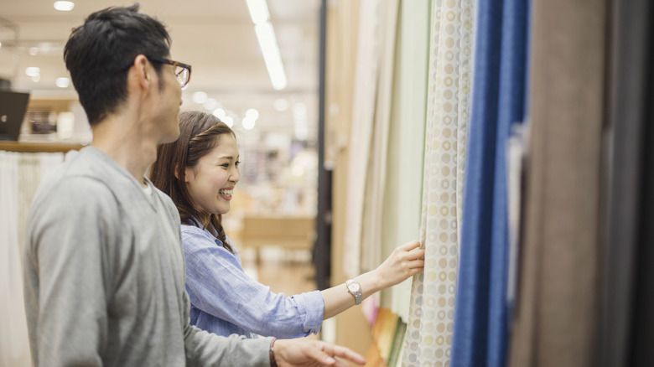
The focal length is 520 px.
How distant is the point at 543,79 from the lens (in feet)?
2.80

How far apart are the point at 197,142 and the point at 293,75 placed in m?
10.6

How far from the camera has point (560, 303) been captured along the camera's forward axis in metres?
0.84

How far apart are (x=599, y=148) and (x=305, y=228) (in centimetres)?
879

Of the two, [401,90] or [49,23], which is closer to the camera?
[401,90]

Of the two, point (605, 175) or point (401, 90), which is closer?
point (605, 175)

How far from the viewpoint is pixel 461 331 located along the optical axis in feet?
3.70

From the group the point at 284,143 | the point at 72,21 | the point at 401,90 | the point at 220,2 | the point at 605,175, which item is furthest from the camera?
the point at 284,143

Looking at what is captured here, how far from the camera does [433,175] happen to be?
134 cm

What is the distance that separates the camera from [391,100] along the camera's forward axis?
2260mm

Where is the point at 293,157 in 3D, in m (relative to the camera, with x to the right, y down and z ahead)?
(-0.98, -0.76, 14.92)

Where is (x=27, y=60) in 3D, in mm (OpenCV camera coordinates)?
(-2035, -834, 3508)

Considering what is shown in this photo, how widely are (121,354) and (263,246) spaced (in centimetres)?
844

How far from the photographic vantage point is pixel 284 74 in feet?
38.3

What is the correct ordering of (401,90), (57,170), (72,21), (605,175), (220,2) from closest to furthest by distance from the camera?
(605,175) < (57,170) < (72,21) < (401,90) < (220,2)

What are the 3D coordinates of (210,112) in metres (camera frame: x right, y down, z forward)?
(-0.36, -0.22, 1.57)

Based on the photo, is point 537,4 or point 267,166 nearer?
point 537,4

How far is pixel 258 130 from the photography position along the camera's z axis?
19031mm

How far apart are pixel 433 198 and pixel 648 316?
0.62 m

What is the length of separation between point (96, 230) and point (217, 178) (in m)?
0.58

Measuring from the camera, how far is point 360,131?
2.86 meters

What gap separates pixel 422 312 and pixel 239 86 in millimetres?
12373

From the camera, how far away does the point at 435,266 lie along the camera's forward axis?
1328mm
